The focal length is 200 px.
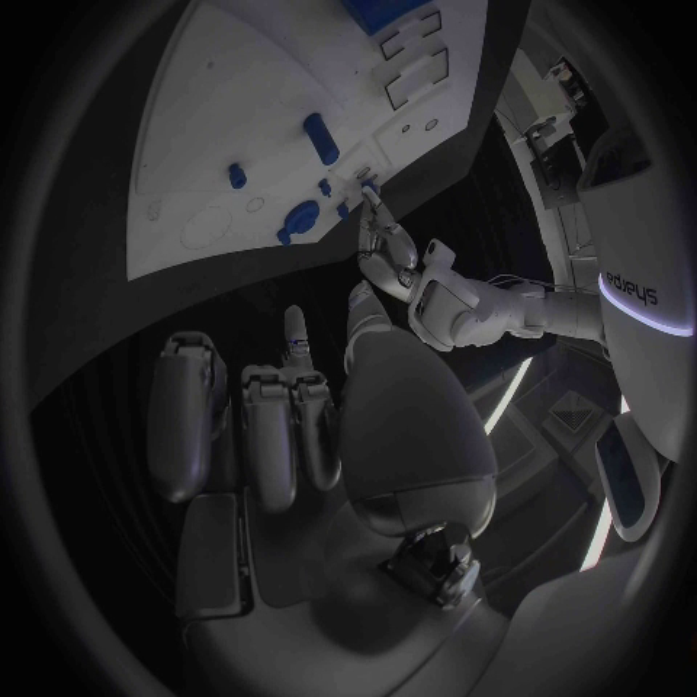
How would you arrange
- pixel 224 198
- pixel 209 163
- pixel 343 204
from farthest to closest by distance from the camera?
pixel 343 204 → pixel 224 198 → pixel 209 163

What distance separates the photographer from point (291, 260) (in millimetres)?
467

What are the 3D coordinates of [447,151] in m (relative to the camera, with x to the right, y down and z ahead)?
(0.227, -0.344, 0.307)

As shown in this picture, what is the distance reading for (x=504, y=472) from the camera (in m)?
1.506

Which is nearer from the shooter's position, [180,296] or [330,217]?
[180,296]

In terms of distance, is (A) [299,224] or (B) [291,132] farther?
(A) [299,224]

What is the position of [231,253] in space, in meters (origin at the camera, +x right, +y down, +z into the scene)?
(-0.176, -0.119, 0.261)

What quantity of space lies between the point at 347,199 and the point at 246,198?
20.5cm

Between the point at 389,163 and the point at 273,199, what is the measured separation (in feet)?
0.663

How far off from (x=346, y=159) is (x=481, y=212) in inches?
53.08

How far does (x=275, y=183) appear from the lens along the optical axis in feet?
0.606

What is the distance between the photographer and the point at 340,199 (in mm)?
319

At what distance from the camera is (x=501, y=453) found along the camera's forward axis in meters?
1.694

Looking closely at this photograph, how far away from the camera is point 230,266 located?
29.4cm

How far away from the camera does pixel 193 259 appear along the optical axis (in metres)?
0.201

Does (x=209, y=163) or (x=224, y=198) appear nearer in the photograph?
(x=209, y=163)

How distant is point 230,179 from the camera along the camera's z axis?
121 mm

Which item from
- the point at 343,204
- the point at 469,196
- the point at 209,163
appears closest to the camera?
the point at 209,163

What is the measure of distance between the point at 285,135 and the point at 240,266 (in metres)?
0.244

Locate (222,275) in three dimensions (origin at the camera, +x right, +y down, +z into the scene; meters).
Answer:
(-0.218, -0.105, 0.301)

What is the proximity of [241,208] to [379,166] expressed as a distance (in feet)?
0.720

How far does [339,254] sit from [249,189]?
569 millimetres

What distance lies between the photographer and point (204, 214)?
6.03 inches
